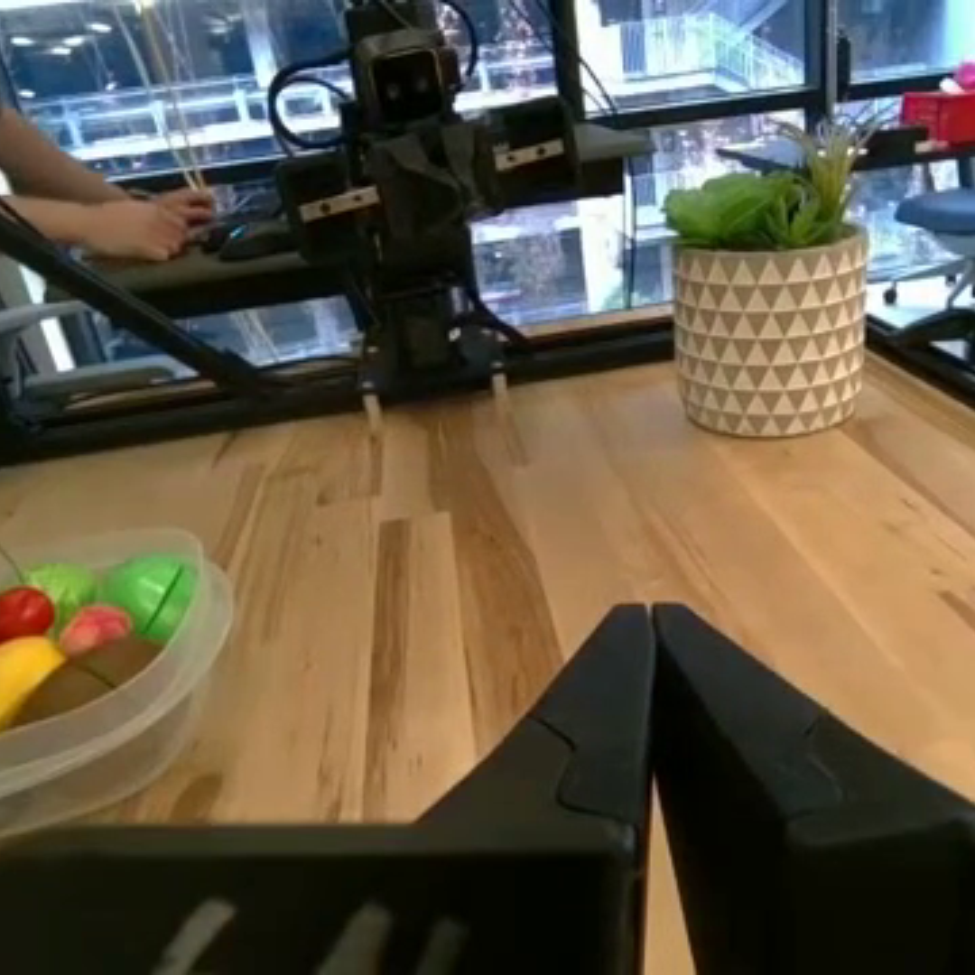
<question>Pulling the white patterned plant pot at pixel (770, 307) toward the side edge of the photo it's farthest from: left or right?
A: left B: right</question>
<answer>A: left</answer>
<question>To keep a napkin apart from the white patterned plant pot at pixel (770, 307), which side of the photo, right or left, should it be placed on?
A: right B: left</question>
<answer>B: left</answer>
